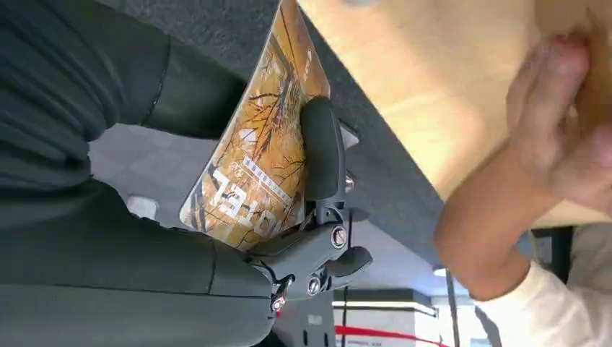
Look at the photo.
relative depth the spot at (556, 259) wrt the spot at (456, 189) (inches) = 8
which nearer the spot at (291, 307) vs the spot at (565, 243) = spot at (565, 243)
camera-to-spot at (570, 227) distance (inches) = 24
line length the spot at (565, 243) to the spot at (456, 189) (inches) = 15
the spot at (485, 157) depth estimate (inches) = 14
